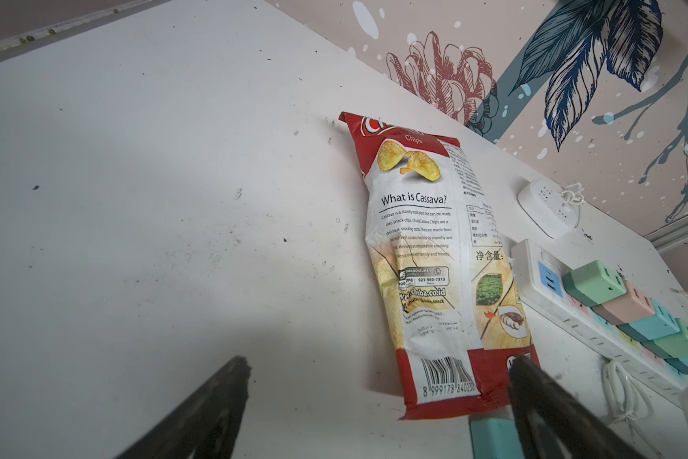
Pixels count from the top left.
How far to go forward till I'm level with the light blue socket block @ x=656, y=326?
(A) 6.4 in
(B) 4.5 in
A
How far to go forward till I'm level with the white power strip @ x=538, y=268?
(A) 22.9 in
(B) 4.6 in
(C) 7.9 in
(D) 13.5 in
C
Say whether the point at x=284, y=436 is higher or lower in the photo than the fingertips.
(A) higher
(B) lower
B
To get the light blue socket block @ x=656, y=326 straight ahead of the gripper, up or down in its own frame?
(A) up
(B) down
B
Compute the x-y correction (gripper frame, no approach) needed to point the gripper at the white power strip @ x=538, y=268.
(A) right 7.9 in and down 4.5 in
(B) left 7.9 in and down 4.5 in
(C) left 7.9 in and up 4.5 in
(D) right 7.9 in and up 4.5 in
A
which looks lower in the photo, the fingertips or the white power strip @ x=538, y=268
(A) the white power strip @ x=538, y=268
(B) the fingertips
B
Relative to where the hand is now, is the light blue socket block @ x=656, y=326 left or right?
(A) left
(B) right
B
